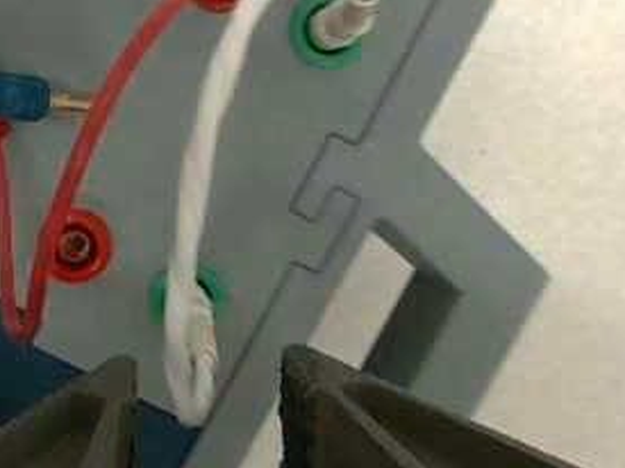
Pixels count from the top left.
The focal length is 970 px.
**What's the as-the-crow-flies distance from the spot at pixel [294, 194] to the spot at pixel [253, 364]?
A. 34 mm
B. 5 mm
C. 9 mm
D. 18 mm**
A

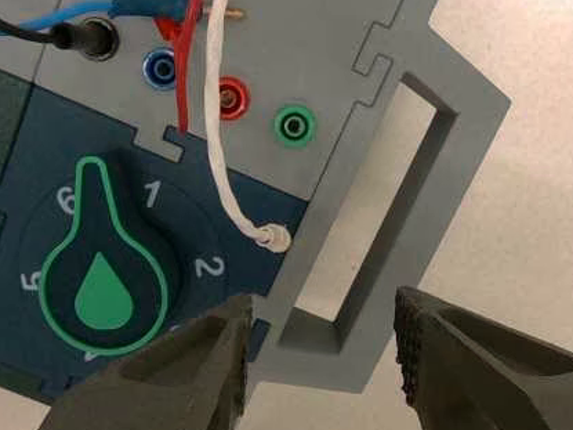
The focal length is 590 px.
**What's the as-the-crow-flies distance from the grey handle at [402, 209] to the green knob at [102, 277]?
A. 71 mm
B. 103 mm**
B

